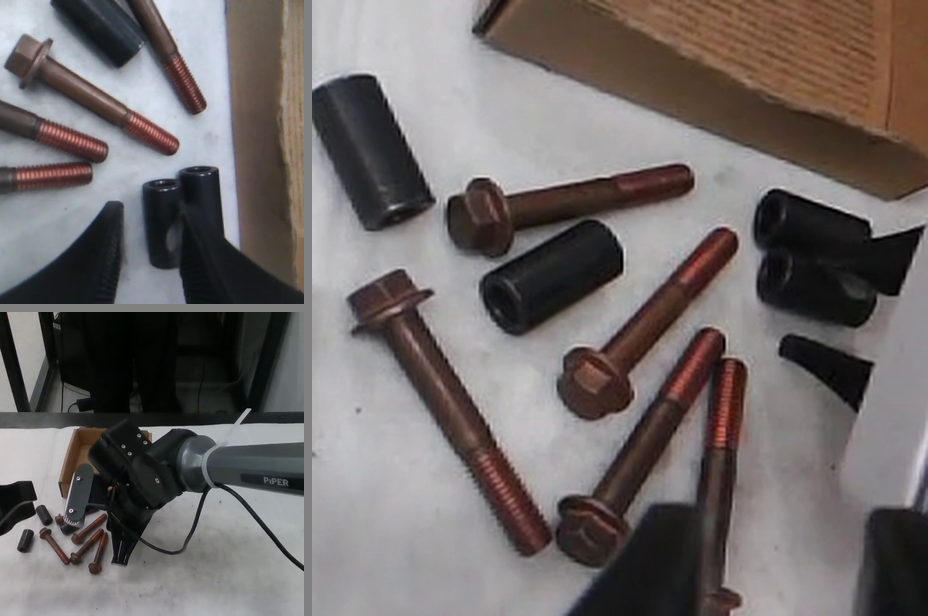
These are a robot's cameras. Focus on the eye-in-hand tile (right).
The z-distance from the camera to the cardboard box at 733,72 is 29.3 centimetres.
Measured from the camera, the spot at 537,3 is 27.9 centimetres away.
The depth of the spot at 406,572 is 25.6 centimetres.
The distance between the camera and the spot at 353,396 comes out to 26.2 centimetres.
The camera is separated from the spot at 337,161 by 26.6 centimetres.
